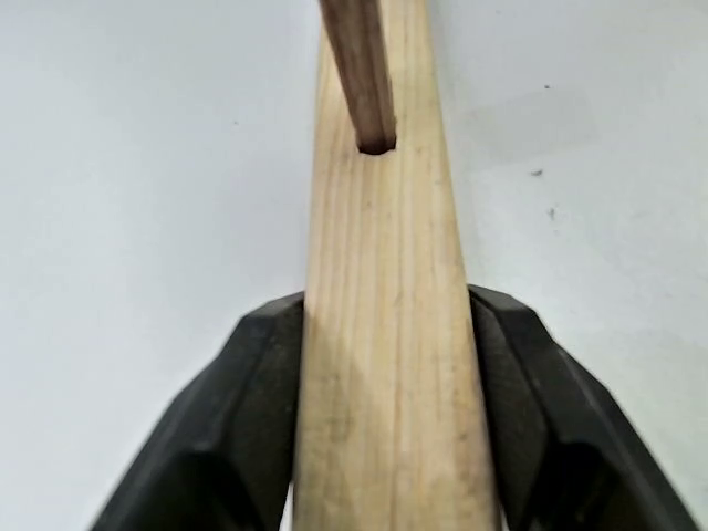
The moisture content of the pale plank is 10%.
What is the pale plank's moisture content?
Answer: The pale plank's moisture content is 10%.
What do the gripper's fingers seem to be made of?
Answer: Black plastic or rubber
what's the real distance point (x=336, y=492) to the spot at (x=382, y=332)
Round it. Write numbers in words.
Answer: Three centimetres.
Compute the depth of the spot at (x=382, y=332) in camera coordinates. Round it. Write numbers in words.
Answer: Eight centimetres.
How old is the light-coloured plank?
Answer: The photo doesn't show how old the plank is, so I can't tell.
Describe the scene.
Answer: A pale wooden plank sits between two black gripper fingers, above a whitish surface with a few dark specks. A darker brown wooden piece meets the plank near the top of the view.
